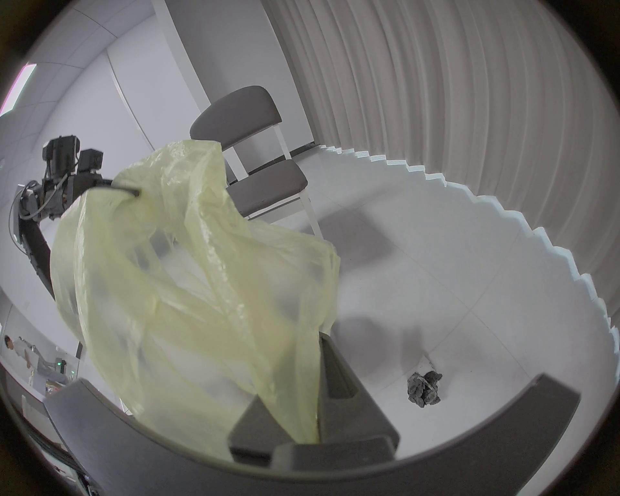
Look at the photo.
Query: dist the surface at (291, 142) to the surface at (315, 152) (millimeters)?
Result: 382 millimeters
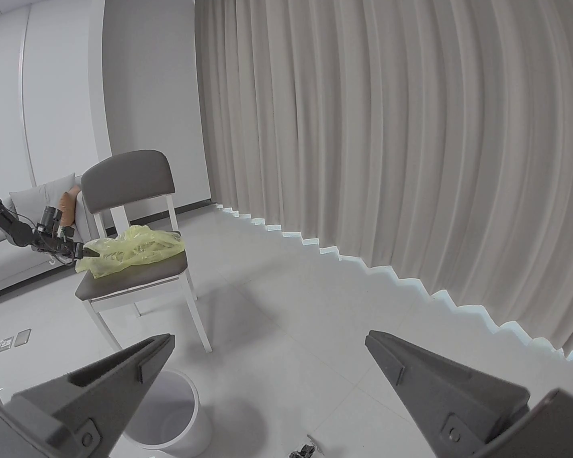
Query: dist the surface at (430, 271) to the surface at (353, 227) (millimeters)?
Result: 523 millimeters
